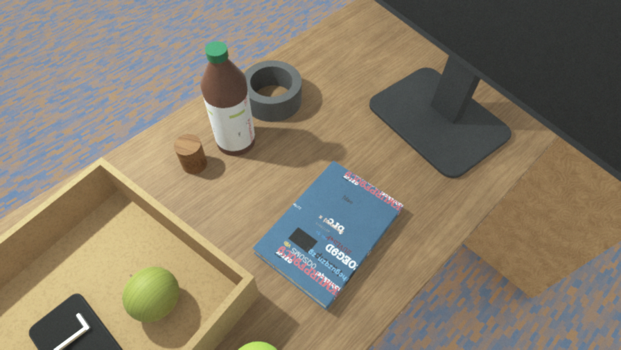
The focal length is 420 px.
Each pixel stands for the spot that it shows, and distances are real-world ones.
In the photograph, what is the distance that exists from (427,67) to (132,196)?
592 millimetres

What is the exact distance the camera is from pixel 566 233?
120.2cm

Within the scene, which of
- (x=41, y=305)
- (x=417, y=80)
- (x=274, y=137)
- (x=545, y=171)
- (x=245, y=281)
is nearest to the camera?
(x=245, y=281)

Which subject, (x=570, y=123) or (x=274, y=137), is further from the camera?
(x=274, y=137)

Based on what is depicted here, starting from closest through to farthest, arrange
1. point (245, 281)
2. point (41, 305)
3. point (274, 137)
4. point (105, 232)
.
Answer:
point (245, 281)
point (41, 305)
point (105, 232)
point (274, 137)

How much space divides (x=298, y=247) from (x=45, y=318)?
1.141ft

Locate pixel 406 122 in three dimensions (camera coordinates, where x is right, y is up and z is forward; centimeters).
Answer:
(17.2, 9.4, 74.7)

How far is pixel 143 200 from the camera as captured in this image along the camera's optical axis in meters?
0.589

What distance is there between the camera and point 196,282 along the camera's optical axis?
58.9 cm

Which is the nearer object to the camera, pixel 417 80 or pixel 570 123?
pixel 570 123

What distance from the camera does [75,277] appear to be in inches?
23.25

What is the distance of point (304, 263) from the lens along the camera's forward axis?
1.933ft

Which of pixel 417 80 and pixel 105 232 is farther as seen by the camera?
pixel 417 80

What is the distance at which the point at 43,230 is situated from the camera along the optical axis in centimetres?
58.7

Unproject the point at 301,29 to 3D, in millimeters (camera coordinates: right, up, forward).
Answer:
(-52, 804, 2305)

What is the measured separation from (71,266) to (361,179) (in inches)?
17.69

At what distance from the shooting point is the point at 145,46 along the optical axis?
87.09 inches

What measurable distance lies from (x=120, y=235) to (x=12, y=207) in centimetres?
139.3

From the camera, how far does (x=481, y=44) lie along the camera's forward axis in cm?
59.8

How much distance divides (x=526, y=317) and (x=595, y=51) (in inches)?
49.55

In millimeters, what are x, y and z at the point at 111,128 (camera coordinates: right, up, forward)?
(-908, 211, 1903)

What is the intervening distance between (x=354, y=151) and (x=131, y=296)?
0.411m

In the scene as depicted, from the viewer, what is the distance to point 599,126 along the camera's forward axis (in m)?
0.519
